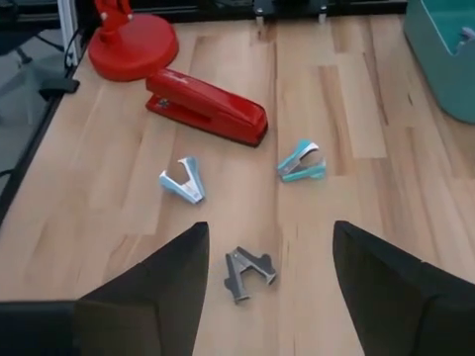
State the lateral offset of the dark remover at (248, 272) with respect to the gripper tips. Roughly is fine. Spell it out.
left six millimetres
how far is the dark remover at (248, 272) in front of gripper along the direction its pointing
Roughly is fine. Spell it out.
one hundred eighty-one millimetres
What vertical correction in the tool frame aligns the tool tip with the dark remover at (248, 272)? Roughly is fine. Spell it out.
down one hundred fifty-one millimetres
